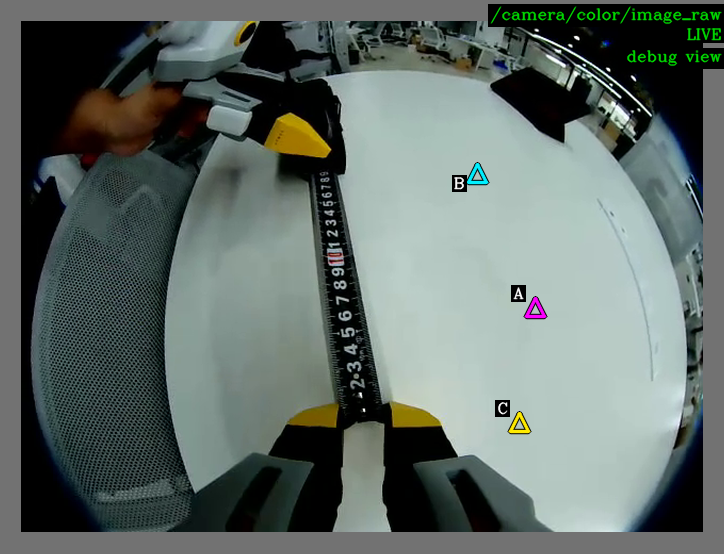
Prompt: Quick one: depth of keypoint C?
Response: 4.4 in

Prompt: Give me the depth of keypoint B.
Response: 7.2 in

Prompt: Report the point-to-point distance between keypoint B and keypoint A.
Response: 5.5 in

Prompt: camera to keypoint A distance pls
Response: 5.5 in

